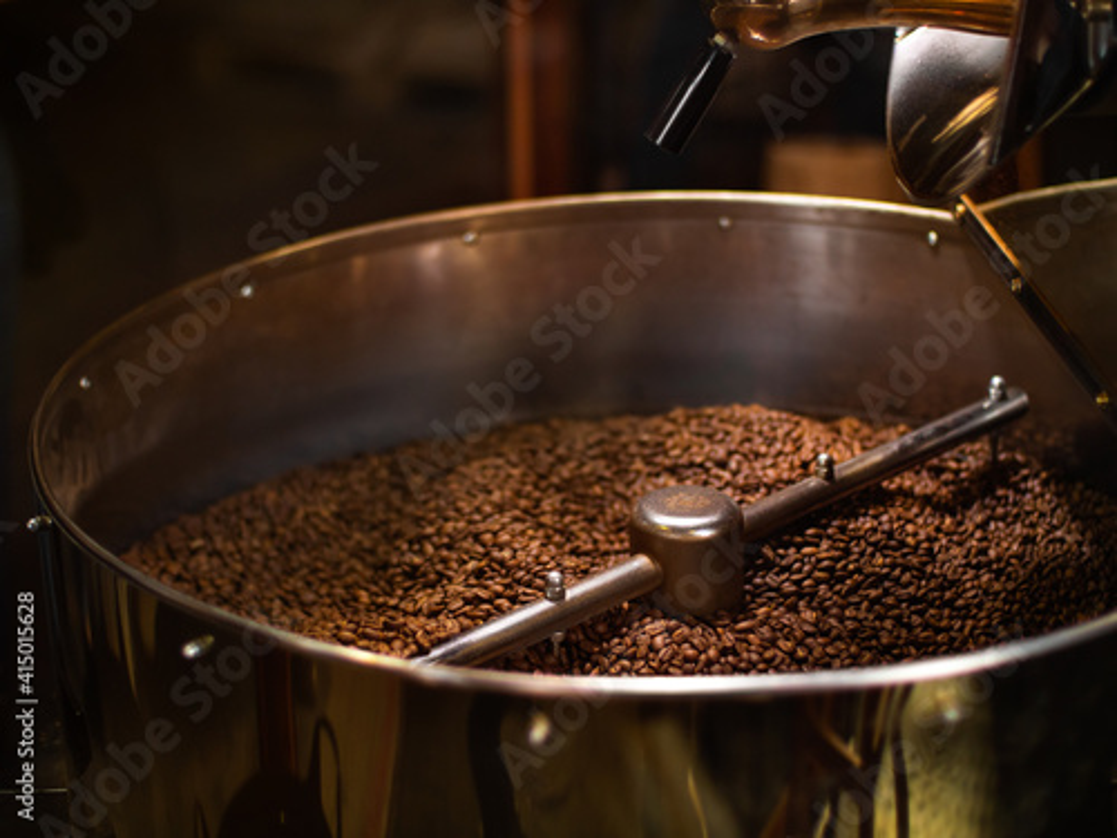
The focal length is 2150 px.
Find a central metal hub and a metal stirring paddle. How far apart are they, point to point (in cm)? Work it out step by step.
Central metal hub: at (691, 548), depth ≈ 105.9 cm
Metal stirring paddle: at (713, 537), depth ≈ 105.8 cm
Offset in the image plane ≈ 1.2 cm
Depth offset = 105.9 - 105.8 = 0.1 cm
Straight-line distance = √(offset in the image plane² + depth offset²) = √(1.2² + 0.1²) = 1.2 cm
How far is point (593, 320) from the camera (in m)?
1.364
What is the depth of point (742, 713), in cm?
83.4
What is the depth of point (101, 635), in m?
0.954
